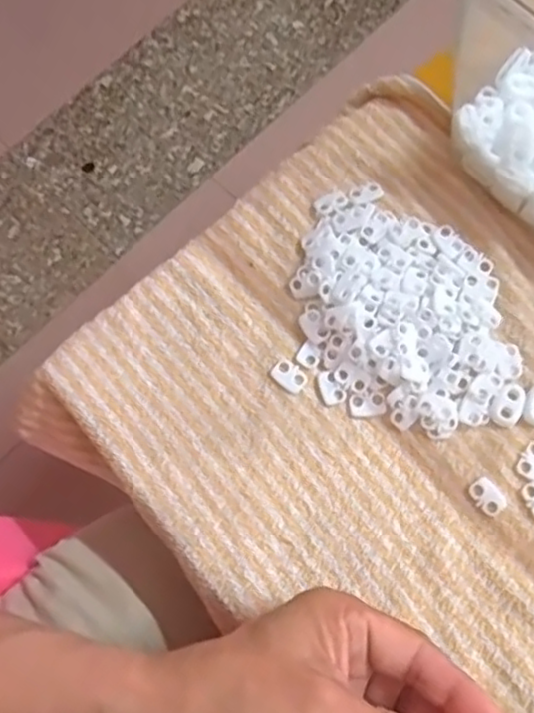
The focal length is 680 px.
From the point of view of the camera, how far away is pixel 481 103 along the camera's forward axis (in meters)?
0.35

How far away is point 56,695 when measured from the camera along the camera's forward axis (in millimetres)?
253

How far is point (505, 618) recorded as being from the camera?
0.31 m

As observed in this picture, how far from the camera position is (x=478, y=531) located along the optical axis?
0.33 meters

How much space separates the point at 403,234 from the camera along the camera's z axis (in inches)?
14.45

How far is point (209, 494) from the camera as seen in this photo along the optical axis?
13.45 inches

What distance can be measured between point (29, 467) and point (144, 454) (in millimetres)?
571

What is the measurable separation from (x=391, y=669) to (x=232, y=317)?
0.625ft

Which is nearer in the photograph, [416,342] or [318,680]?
[318,680]

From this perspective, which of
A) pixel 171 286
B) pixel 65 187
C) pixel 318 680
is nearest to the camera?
pixel 318 680

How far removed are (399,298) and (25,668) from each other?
239 mm

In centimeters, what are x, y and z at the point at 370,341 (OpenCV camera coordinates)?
(5.3, -0.8, 34.8)

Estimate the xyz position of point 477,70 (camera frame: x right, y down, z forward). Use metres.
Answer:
(0.109, -0.148, 0.353)

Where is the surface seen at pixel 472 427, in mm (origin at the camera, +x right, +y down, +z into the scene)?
(104, 36, 339)

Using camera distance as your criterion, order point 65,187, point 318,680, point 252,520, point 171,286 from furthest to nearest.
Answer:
point 65,187 > point 171,286 > point 252,520 > point 318,680

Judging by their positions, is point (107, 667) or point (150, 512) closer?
point (107, 667)

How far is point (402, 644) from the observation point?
26.9 centimetres

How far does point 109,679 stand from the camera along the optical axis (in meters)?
0.25

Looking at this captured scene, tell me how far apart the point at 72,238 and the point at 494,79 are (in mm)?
726

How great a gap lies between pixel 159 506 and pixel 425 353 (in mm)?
156

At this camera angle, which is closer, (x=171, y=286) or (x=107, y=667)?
(x=107, y=667)

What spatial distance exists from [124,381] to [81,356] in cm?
2.8

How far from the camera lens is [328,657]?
0.852 ft
